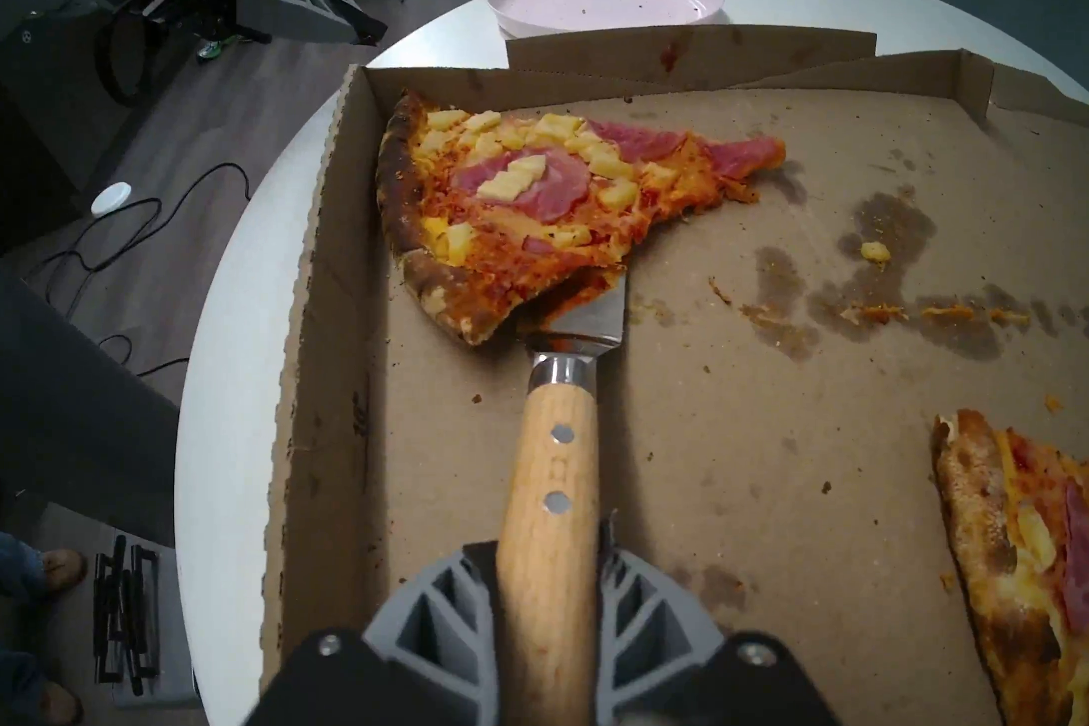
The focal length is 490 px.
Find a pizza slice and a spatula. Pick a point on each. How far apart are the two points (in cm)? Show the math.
Pizza slice: at (500, 207), depth: about 22.6 cm
Spatula: at (549, 530), depth: about 10.1 cm
Gap across the image: about 12.6 cm
Depth gap = 22.6 - 10.1 = 12.5 cm
Straight-line distance = sqrt(gap across the image^2 + depth gap^2) = sqrt(12.6^2 + 12.5^2) = 17.7 cm
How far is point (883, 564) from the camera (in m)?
0.149
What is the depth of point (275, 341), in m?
0.215
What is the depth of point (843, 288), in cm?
20.3
